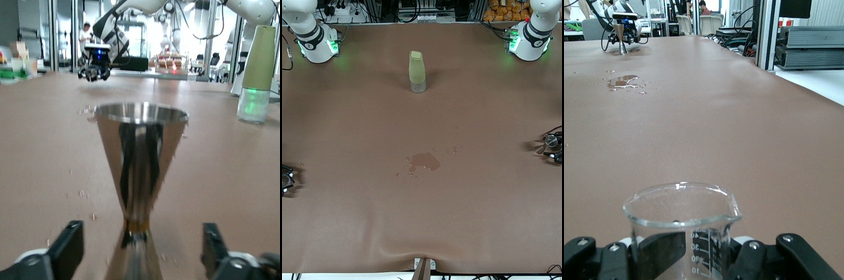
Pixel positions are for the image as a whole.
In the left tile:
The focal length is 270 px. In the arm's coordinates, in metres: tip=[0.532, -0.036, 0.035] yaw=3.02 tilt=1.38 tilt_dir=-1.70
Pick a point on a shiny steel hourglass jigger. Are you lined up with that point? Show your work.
Shiny steel hourglass jigger: pixel (138, 199)
Where the gripper would land if it went straight down: (142, 241)
Offset right in the picture ~ -0.002 m
Offset up in the picture ~ -0.021 m (measured parallel to the ground, though from here the point appears above the landing spot)
Picture right, in the arm's axes = (cos(yaw), sin(yaw)) = (cos(3.02), sin(3.02)) = (-0.993, 0.121)
Picture up, in the arm's axes = (-sin(yaw), cos(yaw)) = (-0.121, -0.993)
Move = offset right * picture right + offset up * picture up = -0.002 * (-0.993, 0.121) + (-0.021) * (-0.121, -0.993) = (0.005, 0.021) m
New position = tip + move = (0.532, -0.036) + (0.005, 0.021) = (0.537, -0.015) m
Distance to move = sqrt(0.005**2 + 0.021**2) = 0.022 m
Lined up (within 0.02 m)? 0.022 >= 0.02, so no
